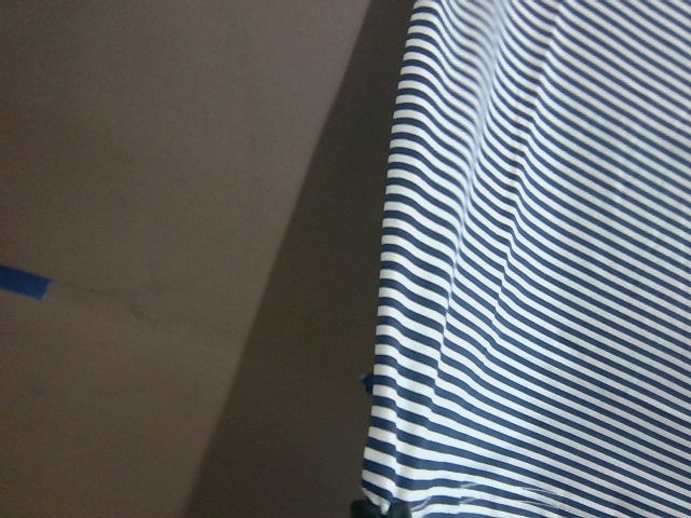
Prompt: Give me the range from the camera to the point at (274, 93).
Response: Somewhere near 232 mm.

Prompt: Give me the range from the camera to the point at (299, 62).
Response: Somewhere near 233 mm.

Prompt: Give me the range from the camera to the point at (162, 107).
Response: Somewhere near 225 mm.

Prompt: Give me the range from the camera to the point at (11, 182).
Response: Somewhere near 216 mm.

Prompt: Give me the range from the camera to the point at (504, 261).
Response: Somewhere near 251 mm.

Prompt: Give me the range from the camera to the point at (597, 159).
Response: Somewhere near 276 mm.

